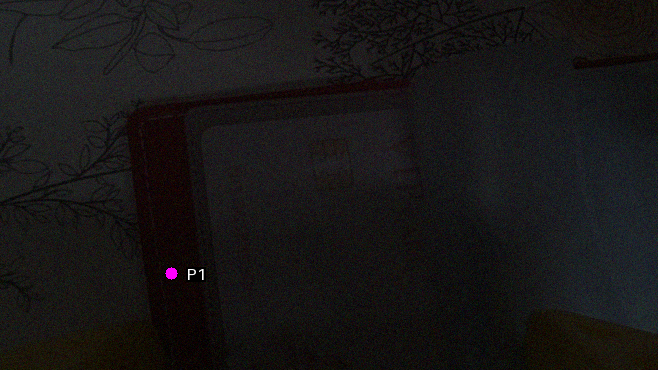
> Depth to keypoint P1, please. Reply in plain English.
The z-distance from the camera to keypoint P1 is 9 centimeters.
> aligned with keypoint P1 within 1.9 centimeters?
no
